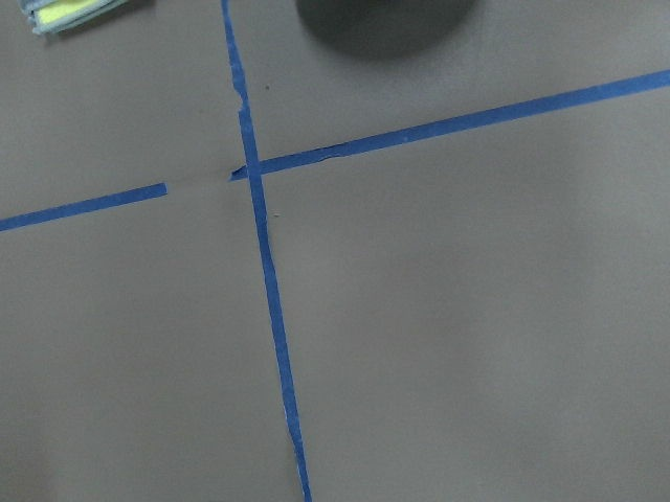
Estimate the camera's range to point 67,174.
About 15.4 in

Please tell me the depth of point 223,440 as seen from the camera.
About 14.4 in

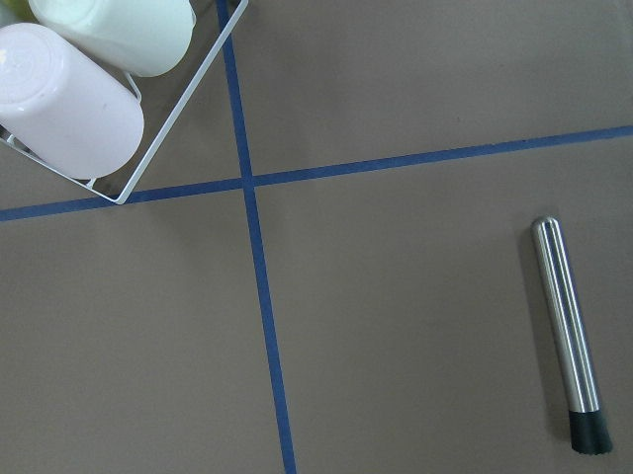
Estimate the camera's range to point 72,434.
About 15.1 in

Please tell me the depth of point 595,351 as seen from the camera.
About 16.8 in

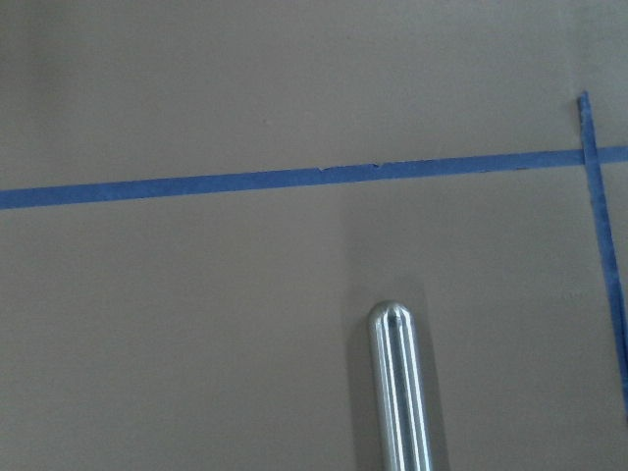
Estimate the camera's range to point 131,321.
About 9.3 in

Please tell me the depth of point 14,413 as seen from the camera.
About 8.9 in

